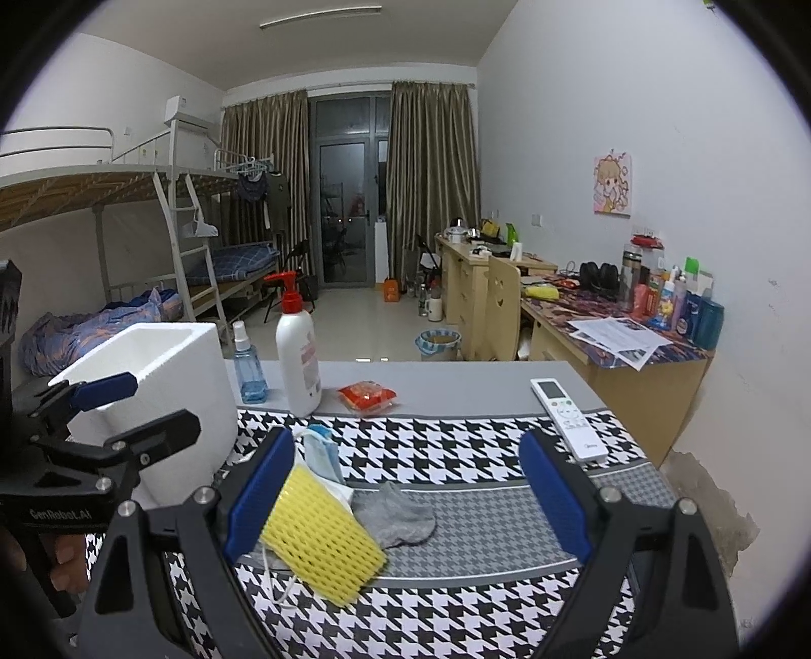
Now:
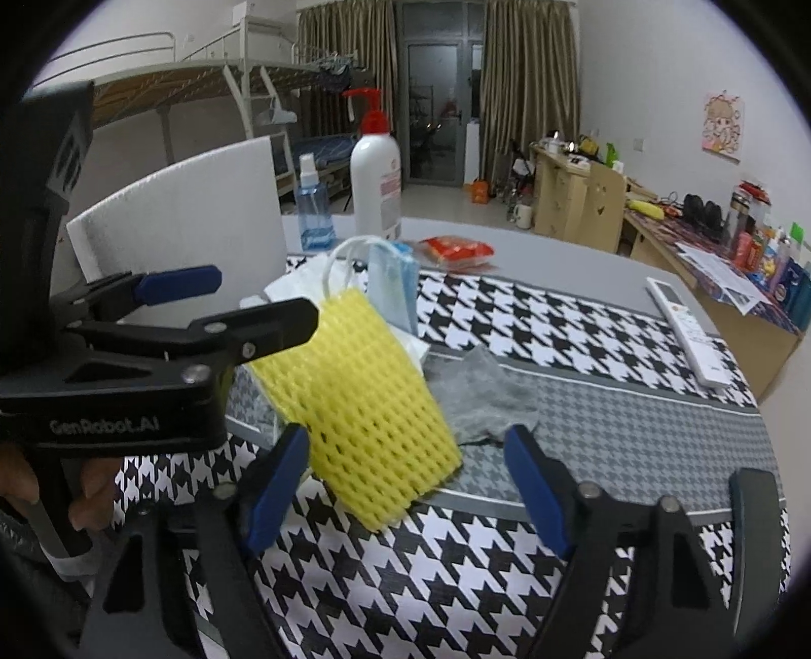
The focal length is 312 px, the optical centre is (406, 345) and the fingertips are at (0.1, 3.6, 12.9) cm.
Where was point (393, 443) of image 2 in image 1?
[341, 555]
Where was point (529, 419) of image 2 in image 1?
[428, 526]
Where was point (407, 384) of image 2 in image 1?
[342, 521]
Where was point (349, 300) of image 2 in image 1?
[297, 475]
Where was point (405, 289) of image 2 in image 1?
[330, 459]
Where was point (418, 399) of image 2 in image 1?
[351, 528]
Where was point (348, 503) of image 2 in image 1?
[322, 592]
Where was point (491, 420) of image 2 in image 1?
[401, 531]
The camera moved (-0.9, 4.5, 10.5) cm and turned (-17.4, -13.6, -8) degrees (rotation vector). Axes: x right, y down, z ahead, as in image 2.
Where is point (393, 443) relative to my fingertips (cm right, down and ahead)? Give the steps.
In image 1: (341, 555)
Lens distortion: too large to triangulate
Depth ≈ 14.4 cm
Right of the camera ≈ -0.7 cm
Down from the camera ≈ 4.7 cm
From the fingertips = (right, down, depth) - fingertips = (-0.7, 4.7, 14.4) - (0.1, 3.6, 12.9) = (-0.8, 1.1, 1.5) cm
Is that point where the fingertips would close? maybe
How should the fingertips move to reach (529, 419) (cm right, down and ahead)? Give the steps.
In image 1: (428, 526)
Lens distortion: too large to triangulate
Depth ≈ 17.8 cm
Right of the camera ≈ 7.6 cm
Down from the camera ≈ 4.6 cm
From the fingertips = (right, down, depth) - fingertips = (7.6, 4.6, 17.8) - (0.1, 3.6, 12.9) = (7.5, 1.0, 4.9) cm
Is that point where the fingertips would close? no
